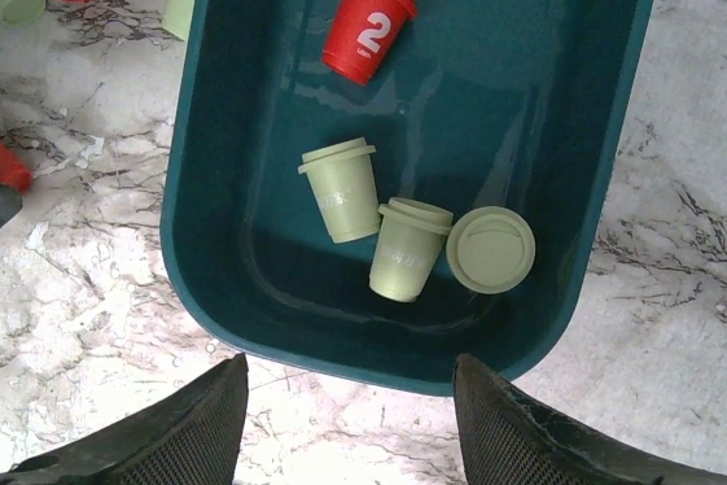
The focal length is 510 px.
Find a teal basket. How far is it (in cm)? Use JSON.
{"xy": [494, 103], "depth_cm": 24.4}
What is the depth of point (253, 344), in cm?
20.0
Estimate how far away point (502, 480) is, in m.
0.101
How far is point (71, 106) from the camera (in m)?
0.268
